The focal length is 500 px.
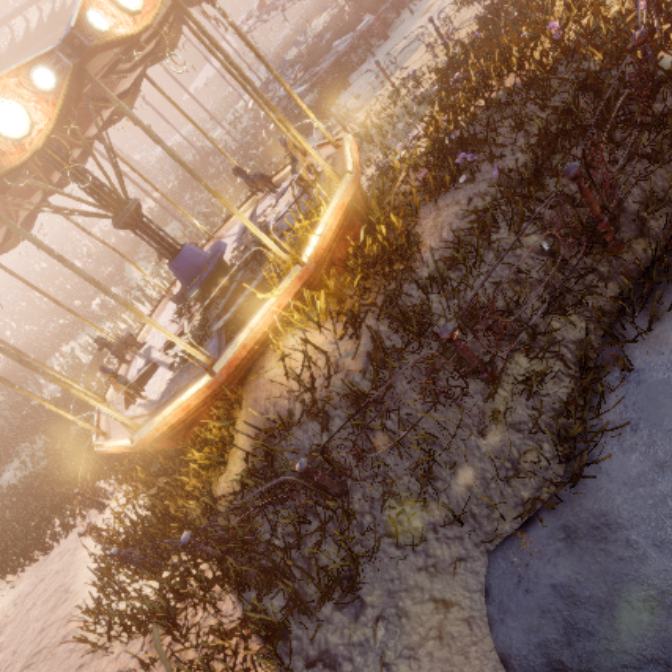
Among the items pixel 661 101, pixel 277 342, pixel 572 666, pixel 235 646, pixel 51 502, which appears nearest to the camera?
pixel 572 666

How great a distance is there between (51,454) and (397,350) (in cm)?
1430

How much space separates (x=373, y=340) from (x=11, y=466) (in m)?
17.4

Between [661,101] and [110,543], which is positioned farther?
[110,543]

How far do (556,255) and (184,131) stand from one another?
6471 cm

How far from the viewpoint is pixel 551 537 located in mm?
4155

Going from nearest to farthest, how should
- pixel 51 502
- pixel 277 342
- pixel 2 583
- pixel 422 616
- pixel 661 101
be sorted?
pixel 422 616, pixel 661 101, pixel 277 342, pixel 2 583, pixel 51 502

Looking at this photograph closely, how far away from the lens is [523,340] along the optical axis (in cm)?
526

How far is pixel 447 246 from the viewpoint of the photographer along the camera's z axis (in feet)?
22.9

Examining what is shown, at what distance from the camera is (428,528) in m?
4.86

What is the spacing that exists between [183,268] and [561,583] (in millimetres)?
8759

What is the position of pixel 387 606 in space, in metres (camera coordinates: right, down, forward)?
(0.50, 2.59, 4.51)

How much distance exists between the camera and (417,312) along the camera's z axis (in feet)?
20.2

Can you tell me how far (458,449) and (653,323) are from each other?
7.48 ft

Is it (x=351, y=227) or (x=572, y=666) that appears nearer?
(x=572, y=666)

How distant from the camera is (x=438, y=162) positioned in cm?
812

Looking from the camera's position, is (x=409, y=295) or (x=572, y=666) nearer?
(x=572, y=666)

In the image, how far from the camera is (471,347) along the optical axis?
17.5 feet

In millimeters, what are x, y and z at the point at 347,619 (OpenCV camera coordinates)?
(114, 2772, 4618)

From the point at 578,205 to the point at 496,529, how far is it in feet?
12.0

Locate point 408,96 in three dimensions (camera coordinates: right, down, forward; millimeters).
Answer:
(1894, -5945, 13486)

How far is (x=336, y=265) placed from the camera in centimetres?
840

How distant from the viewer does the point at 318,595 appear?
16.2 feet
